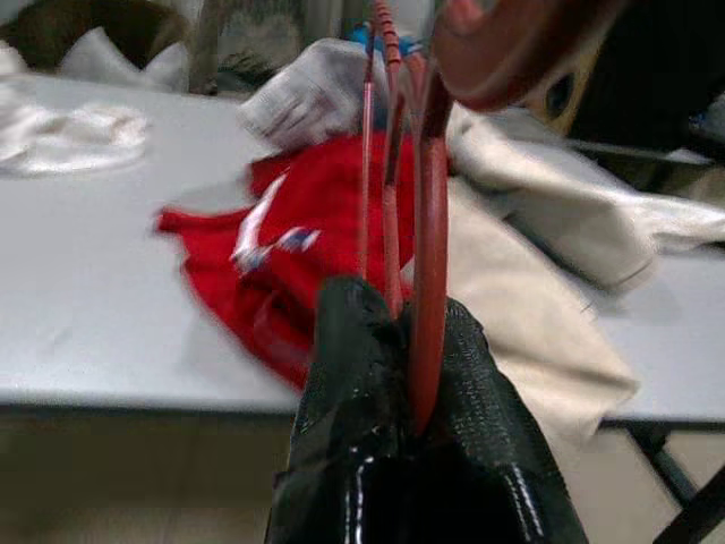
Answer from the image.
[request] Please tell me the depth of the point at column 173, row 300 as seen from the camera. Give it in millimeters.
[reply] approximately 315 millimeters
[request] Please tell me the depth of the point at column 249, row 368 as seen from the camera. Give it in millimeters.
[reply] approximately 275 millimeters
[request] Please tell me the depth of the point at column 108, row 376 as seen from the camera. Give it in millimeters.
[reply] approximately 252 millimeters
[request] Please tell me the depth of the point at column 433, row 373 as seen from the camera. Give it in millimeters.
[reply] approximately 60 millimeters
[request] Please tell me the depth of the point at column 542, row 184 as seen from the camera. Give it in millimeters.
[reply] approximately 377 millimeters
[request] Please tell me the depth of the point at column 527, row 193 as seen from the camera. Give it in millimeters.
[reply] approximately 402 millimeters
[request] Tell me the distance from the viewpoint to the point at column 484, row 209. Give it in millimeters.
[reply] approximately 378 millimeters
